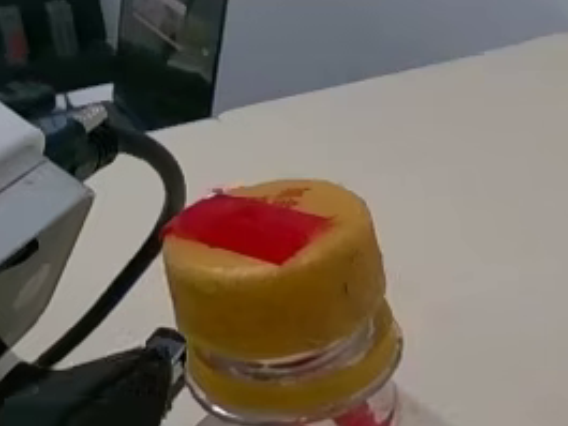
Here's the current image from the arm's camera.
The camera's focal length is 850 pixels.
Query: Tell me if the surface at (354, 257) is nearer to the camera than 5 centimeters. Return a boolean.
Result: False
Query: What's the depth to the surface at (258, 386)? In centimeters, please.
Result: 11.1 centimeters or so.
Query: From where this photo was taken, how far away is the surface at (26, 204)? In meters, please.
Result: Looks like 0.140 meters.
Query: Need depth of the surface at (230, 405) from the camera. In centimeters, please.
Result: Its depth is about 11.5 centimeters.
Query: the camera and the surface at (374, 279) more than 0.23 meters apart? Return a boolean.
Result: False
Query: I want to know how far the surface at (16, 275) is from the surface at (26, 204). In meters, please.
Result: It's about 0.012 meters.
